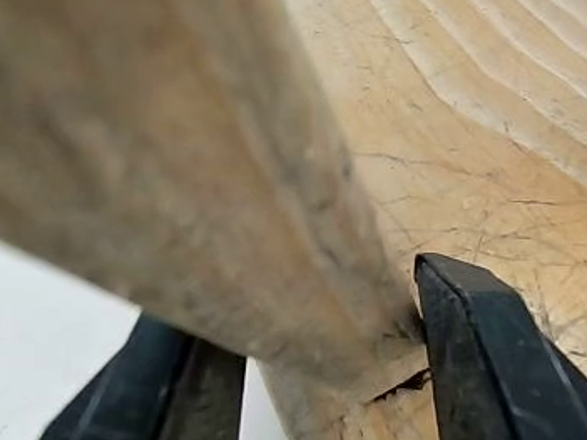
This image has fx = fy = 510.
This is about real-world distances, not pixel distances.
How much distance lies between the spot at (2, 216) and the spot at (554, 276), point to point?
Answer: The distance is about 0.111 m.
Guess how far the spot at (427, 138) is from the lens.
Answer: About 0.148 m from the camera.
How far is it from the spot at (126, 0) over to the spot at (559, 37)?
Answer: Roughly 0.165 m in a straight line.
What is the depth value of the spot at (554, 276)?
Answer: The depth is 0.115 m.
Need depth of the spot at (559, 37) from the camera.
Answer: Estimated at 0.168 m.
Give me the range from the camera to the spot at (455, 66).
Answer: 0.170 m from the camera.
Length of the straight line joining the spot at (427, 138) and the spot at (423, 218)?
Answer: approx 0.030 m
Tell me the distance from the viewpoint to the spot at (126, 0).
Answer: About 0.045 m from the camera.
